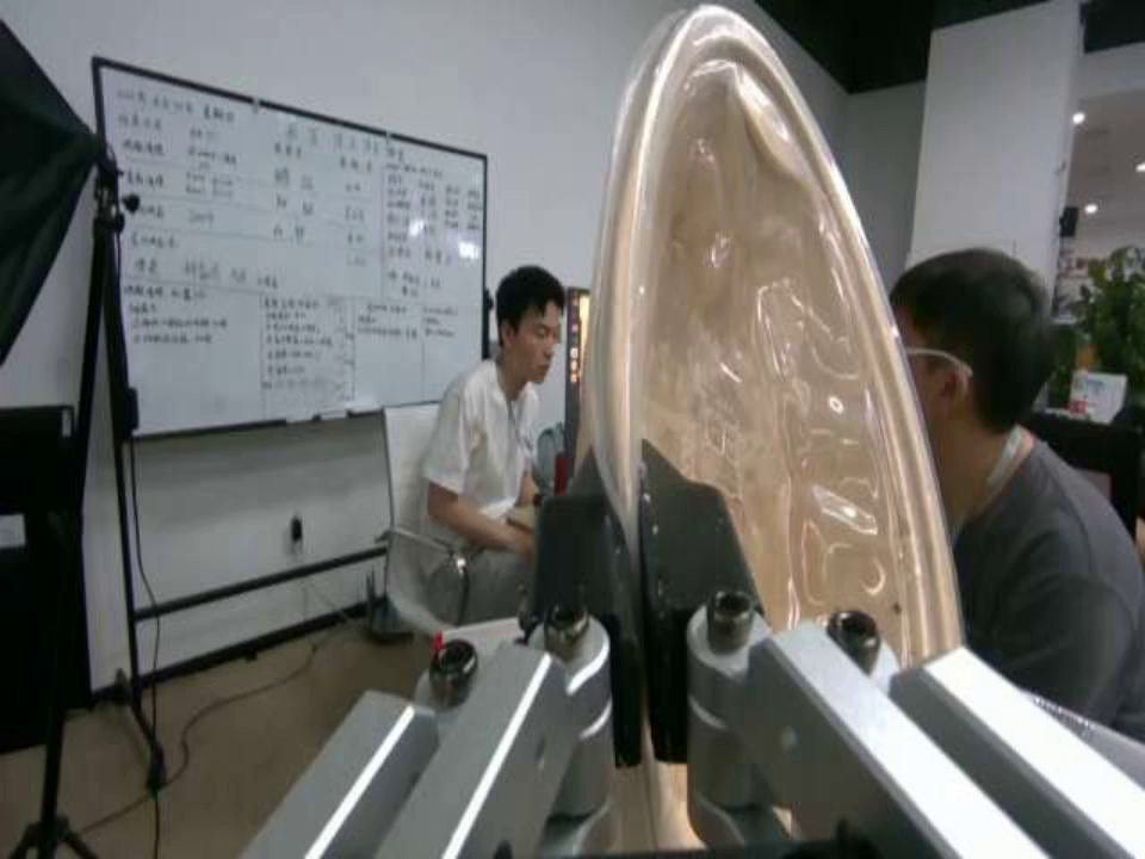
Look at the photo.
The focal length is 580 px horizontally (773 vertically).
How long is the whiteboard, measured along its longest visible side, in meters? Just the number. 1.39
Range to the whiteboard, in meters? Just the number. 2.19
